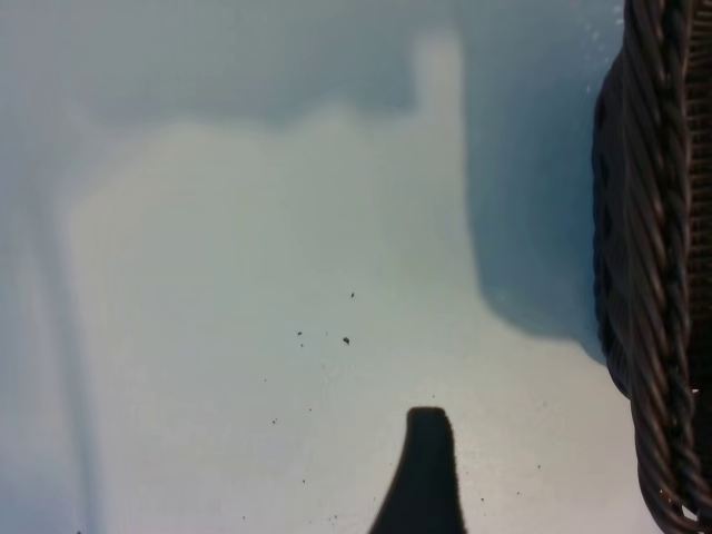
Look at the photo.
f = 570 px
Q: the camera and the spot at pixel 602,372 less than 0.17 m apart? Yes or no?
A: no
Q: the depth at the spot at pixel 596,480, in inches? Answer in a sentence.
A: The distance between the lens and the spot at pixel 596,480 is 10.1 in.
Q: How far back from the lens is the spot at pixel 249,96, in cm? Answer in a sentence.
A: From where the picture was taken, the spot at pixel 249,96 is about 23.3 cm away.
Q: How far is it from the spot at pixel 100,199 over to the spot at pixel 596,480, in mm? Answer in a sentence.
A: As the crow flies, the spot at pixel 100,199 to the spot at pixel 596,480 is 245 mm.
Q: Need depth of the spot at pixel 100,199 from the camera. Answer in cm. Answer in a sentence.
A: Looking through the camera, the spot at pixel 100,199 is about 23.6 cm away.
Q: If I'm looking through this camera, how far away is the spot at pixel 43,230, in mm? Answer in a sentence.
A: The distance between the lens and the spot at pixel 43,230 is 237 mm.
